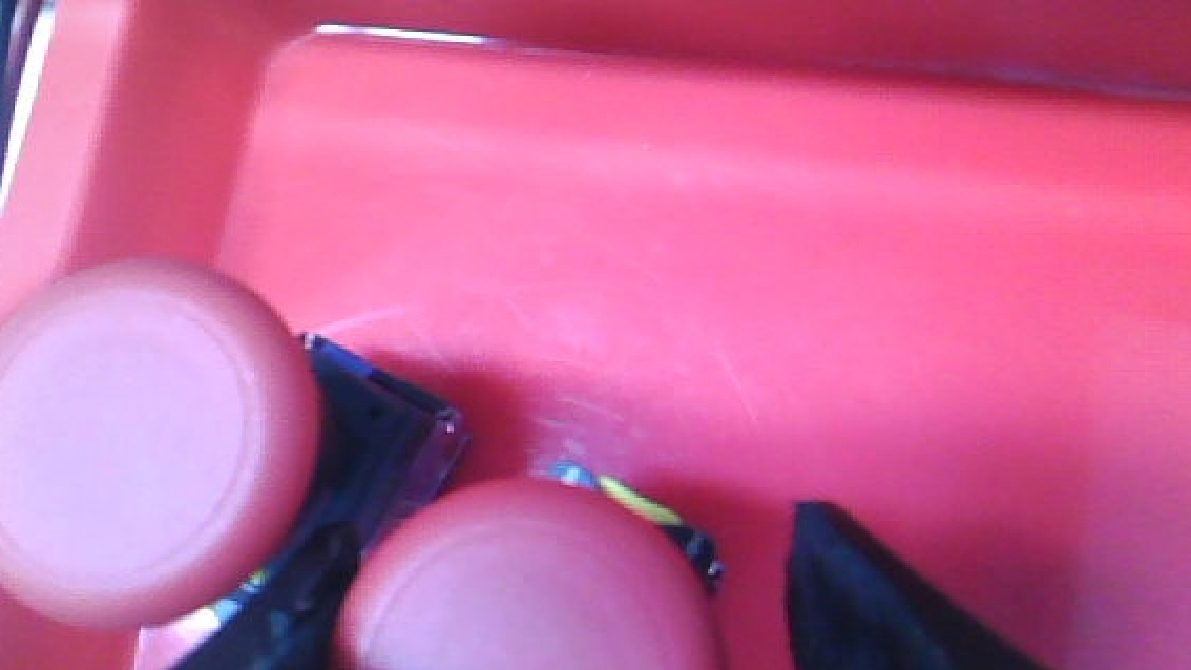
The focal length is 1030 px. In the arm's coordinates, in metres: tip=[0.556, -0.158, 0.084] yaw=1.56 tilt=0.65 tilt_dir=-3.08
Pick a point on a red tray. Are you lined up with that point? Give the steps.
Red tray: pixel (721, 229)
Spot straight below the gripper: (593, 596)
Error right in the image ≈ 0.022 m
Error up in the image ≈ 0.063 m
Image right, in the arm's axes = (cos(yaw), sin(yaw)) = (cos(1.56), sin(1.56)) = (0.011, 1.000)
Image up, in the arm's axes = (-sin(yaw), cos(yaw)) = (-1.000, 0.011)
Move = error right × image right + error up × image up = 0.022 × (0.011, 1.000) + 0.063 × (-1.000, 0.011) = (-0.063, 0.023) m
New position = tip + move = (0.556, -0.158) + (-0.063, 0.023) = (0.493, -0.135) m
Distance to move = √((-0.063)² + 0.023²) = 0.067 m
Lined up (within 0.02 m)? 0.067 ≥ 0.02, so no
